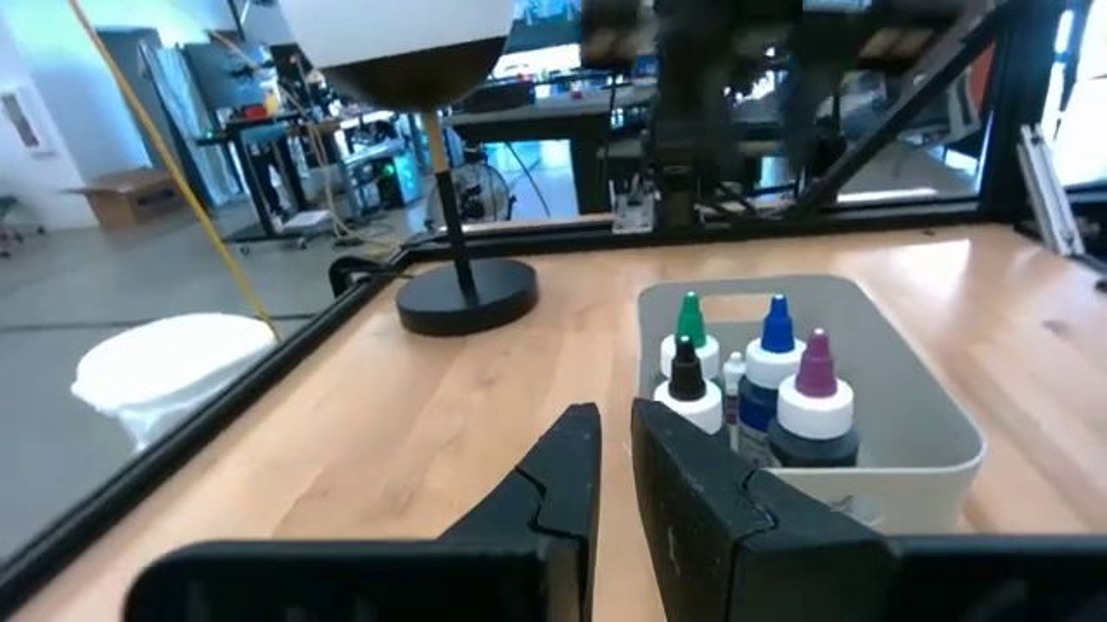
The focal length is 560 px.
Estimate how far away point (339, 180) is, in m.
4.64
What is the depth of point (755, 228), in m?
0.71
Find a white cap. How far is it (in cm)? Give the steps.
Location: (817, 417)
Endpoints: (779, 405), (851, 411)
Size in pixels = √((851 − 779)² + (411 − 405)²) = 72 px
Physical size ≈ 2.7 cm
Depth = focal length × physical size ÷ size in pixels = 560 × 2.7 ÷ 72 = 21.0 cm
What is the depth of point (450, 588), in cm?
3.6
